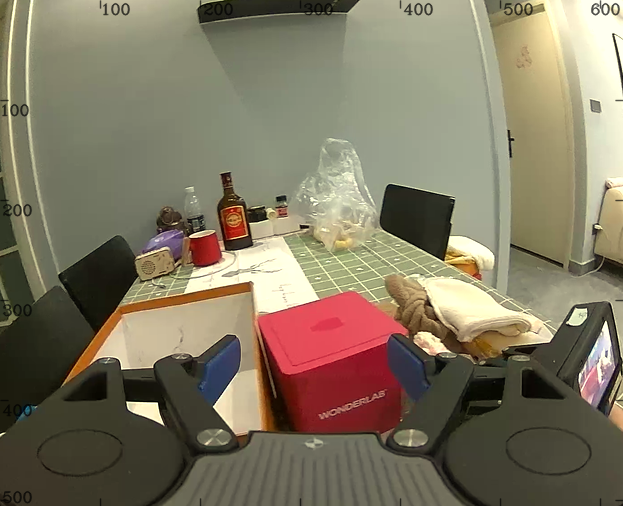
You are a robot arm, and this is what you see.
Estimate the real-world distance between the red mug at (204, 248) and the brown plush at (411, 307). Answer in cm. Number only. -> 70.3
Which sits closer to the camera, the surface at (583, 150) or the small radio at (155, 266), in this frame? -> small radio at (155, 266)
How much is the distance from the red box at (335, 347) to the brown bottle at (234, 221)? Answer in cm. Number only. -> 82.6
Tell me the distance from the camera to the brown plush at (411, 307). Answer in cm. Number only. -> 36.8
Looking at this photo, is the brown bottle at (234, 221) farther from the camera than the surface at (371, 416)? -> yes
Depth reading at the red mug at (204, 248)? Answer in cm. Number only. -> 92.9
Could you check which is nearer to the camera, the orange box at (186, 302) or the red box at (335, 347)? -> red box
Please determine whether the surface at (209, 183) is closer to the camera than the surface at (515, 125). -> yes
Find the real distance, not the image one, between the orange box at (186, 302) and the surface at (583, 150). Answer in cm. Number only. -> 261.8
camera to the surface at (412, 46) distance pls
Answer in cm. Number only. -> 119.4
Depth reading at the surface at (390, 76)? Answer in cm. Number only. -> 121.3
